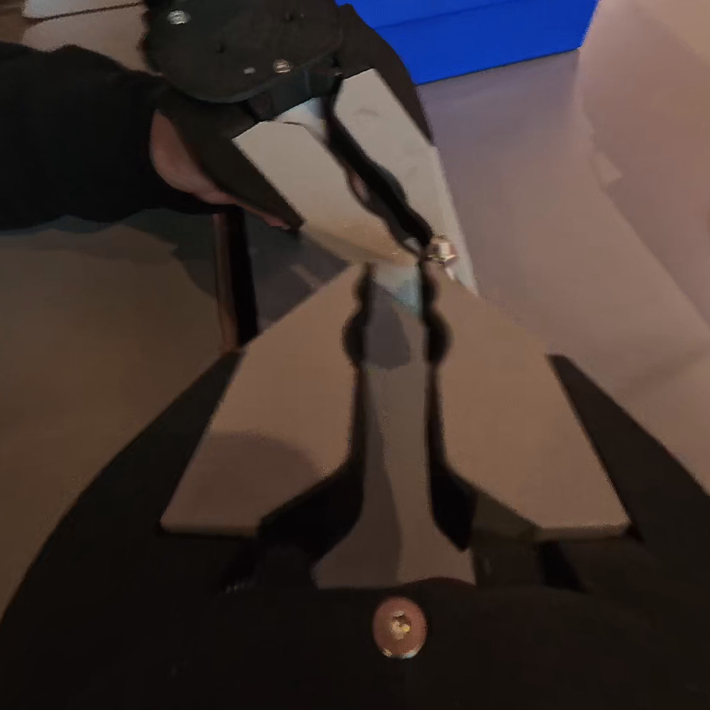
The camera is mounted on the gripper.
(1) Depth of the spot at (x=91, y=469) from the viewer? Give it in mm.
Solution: 226 mm
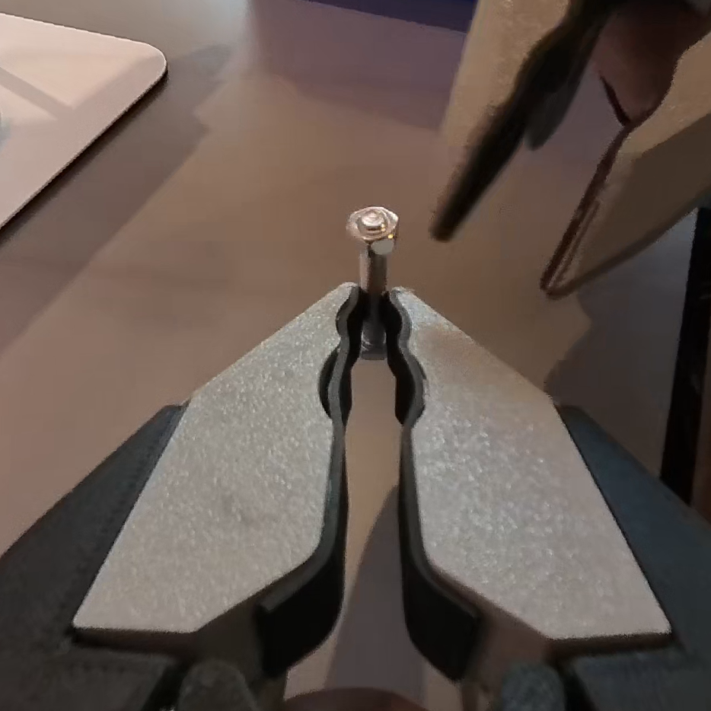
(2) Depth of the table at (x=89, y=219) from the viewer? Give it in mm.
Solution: 266 mm
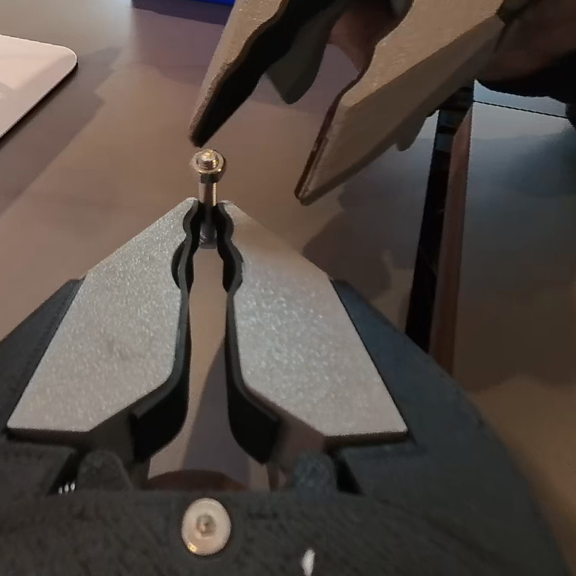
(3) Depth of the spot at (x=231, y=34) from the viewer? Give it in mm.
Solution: 118 mm
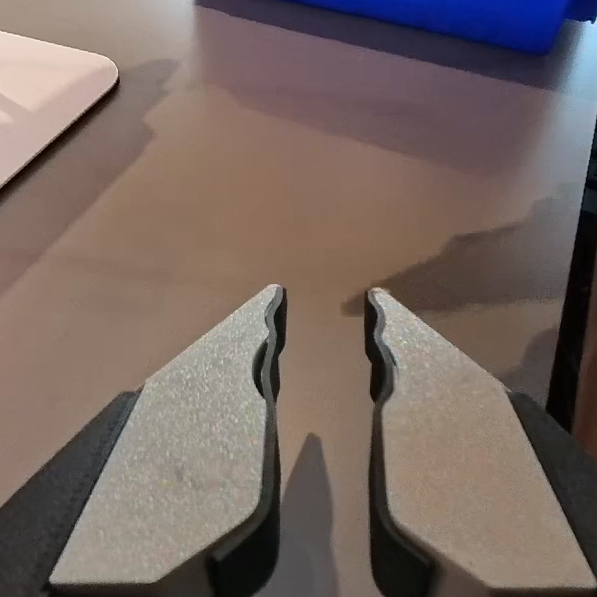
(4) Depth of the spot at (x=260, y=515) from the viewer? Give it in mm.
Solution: 70 mm
